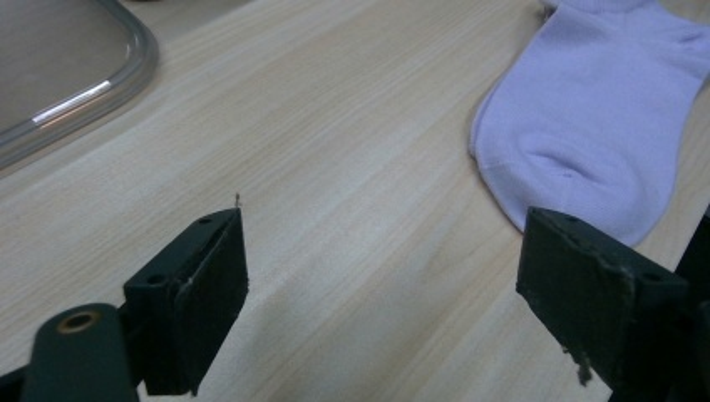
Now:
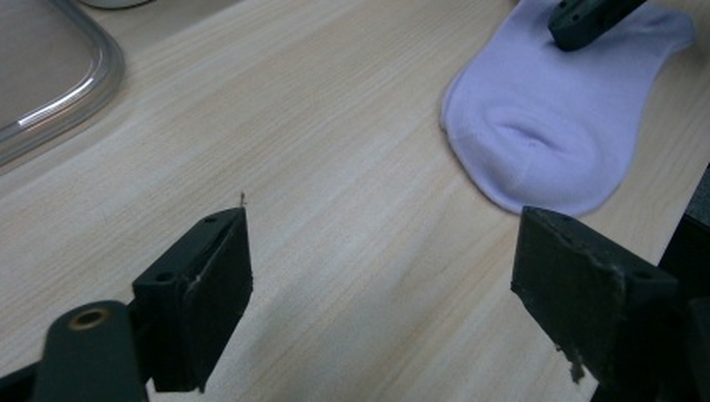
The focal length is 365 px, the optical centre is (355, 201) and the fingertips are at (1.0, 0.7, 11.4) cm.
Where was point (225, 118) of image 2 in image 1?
[256, 105]
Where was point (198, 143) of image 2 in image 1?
[230, 128]
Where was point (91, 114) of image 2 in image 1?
[128, 99]
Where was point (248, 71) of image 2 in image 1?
[278, 60]
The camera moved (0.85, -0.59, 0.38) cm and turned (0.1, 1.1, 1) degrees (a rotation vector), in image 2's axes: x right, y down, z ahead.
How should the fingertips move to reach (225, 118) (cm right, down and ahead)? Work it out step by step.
Match in image 1: (256, 105)
Lens distortion: small
Without the rotation = (256, 105) rotated by (-0.1, -1.1, -1) degrees = (247, 107)
Disparity in x = 247 - 225 = 22 px
Pixels from centre = 247 - 355 = -108 px
Depth = (focal length * move right - pixels from centre * move ahead) / disparity = (365 * 0.85 - (-108) * 0.38) / 22 = (310.25 - (-41.04)) / 22 = 351.29 / 22 = 16.0 cm
Right of the camera = (x - centre x) * depth / focal length = (225 - 355) * 16.0 / 365 = -5.7 cm
Down from the camera = (y - centre y) * depth / focal length = (118 - 201) * 16.0 / 365 = -3.6 cm
Offset = (right, down, depth) - fingertips = (-5.7, -3.6, 16.0) - (1.0, 0.7, 11.4) = (-6.7, -4.3, 4.6) cm
Would closing now pinch that exact spot? no
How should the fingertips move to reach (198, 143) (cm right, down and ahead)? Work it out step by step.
Match in image 1: (230, 128)
Lens distortion: small
Without the rotation = (230, 128) rotated by (-0.1, -1.1, -1) degrees = (221, 130)
Disparity in x = 221 - 198 = 23 px
Pixels from centre = 221 - 355 = -134 px
Depth = (focal length * move right - pixels from centre * move ahead) / disparity = (365 * 0.85 - (-134) * 0.38) / 23 = (310.25 - (-50.92)) / 23 = 361.17 / 23 = 15.7 cm
Right of the camera = (x - centre x) * depth / focal length = (198 - 355) * 15.7 / 365 = -6.8 cm
Down from the camera = (y - centre y) * depth / focal length = (143 - 201) * 15.7 / 365 = -2.5 cm
Offset = (right, down, depth) - fingertips = (-6.8, -2.5, 15.7) - (1.0, 0.7, 11.4) = (-7.8, -3.2, 4.3) cm
Would closing now pinch that exact spot? no
